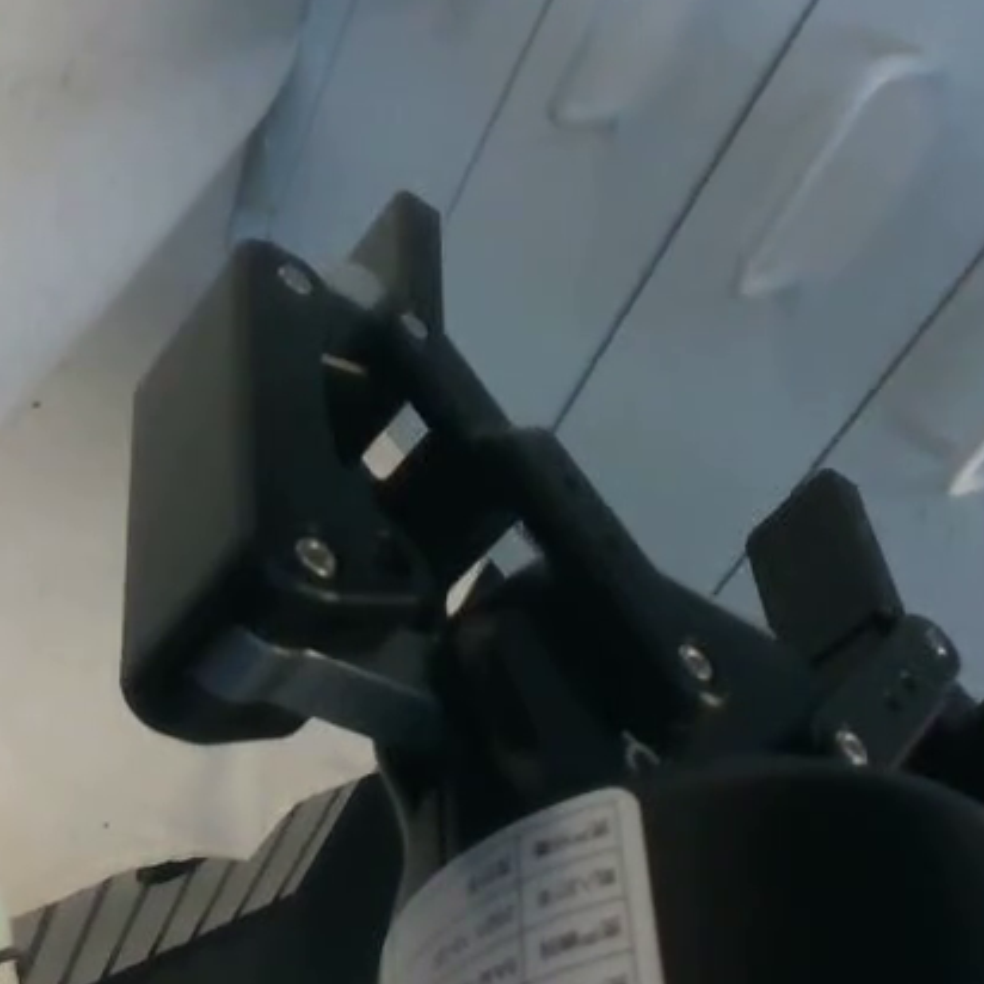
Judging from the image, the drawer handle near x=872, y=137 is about 6 centimeters long.
